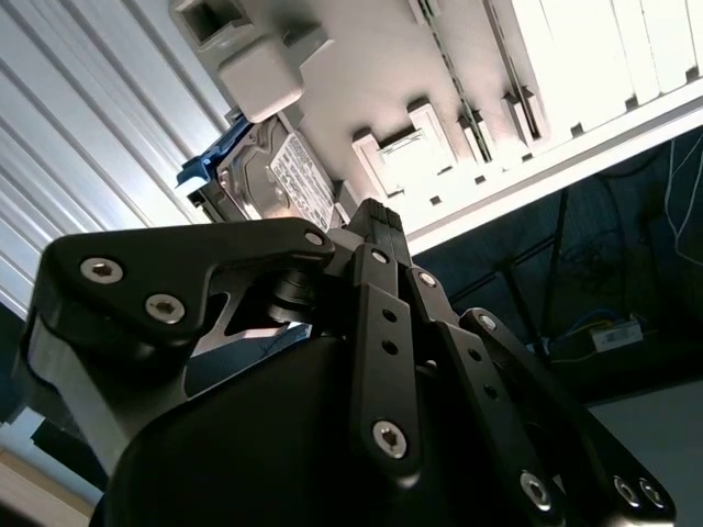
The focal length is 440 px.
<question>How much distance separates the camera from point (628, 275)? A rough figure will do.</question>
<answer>Estimated at 1348 mm.</answer>
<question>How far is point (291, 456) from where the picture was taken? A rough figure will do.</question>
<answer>Estimated at 65 mm.</answer>
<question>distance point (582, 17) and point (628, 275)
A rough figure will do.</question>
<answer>Approximately 1294 mm.</answer>
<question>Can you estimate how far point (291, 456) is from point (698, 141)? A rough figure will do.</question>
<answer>Somewhere around 1455 mm.</answer>
